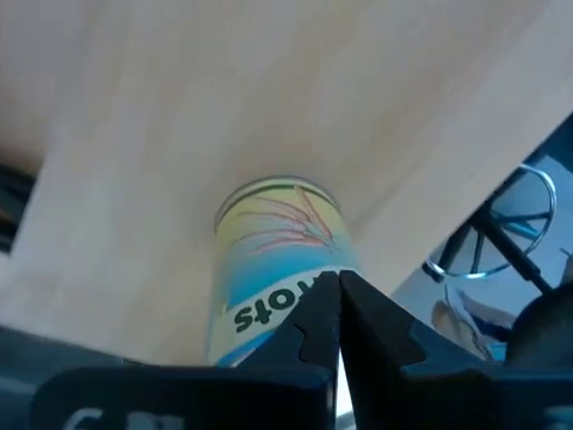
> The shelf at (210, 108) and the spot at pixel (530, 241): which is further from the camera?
spot at pixel (530, 241)
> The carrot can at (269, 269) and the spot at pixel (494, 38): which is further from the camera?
spot at pixel (494, 38)
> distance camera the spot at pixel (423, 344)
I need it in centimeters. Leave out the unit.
6.3
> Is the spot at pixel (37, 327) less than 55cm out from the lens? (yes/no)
yes
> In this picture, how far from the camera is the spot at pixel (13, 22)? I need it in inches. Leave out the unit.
10.5
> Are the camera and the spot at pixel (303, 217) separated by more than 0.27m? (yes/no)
no
